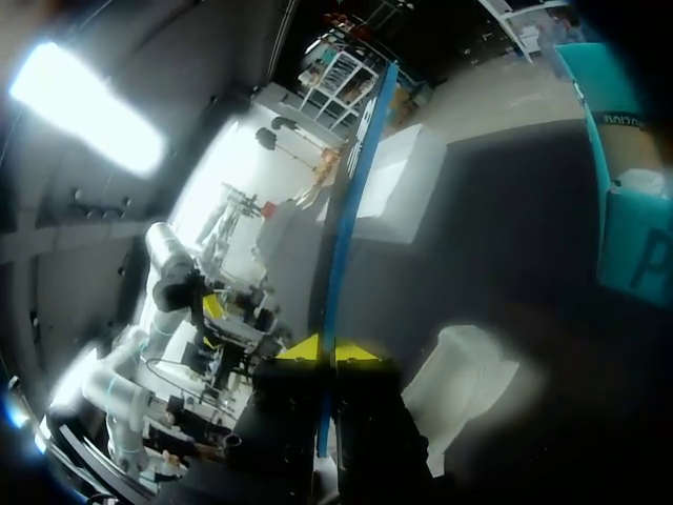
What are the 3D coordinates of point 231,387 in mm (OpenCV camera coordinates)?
(-1269, 1712, 2299)

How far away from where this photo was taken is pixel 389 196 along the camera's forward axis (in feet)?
1.365

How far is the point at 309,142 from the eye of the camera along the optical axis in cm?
458.2

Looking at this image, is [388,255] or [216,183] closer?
[388,255]

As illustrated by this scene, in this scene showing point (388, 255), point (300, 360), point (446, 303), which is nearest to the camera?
point (300, 360)

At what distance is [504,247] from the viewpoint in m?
0.253

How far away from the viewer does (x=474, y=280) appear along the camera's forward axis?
0.917 feet

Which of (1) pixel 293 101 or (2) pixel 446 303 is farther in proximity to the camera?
(1) pixel 293 101

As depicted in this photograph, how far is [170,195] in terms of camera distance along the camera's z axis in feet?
11.727

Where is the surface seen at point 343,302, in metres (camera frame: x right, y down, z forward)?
(0.034, 0.122, 0.563)

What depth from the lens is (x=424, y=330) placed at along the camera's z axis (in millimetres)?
318

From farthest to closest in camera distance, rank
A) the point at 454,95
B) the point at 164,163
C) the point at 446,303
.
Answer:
1. the point at 164,163
2. the point at 454,95
3. the point at 446,303

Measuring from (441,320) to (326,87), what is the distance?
423.6cm

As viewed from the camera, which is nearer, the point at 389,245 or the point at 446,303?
the point at 446,303

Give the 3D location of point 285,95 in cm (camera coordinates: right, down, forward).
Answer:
(-105.5, -378.0, 419.3)

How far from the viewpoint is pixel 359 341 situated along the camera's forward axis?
43.8 centimetres

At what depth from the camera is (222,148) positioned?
3.891m

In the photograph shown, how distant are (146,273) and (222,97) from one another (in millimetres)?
4191

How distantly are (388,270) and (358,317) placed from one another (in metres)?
0.123

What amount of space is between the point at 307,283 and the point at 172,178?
4474mm

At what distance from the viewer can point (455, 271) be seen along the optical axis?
31.7 cm

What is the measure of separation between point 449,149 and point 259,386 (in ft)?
1.956

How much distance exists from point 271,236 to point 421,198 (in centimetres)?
206.7
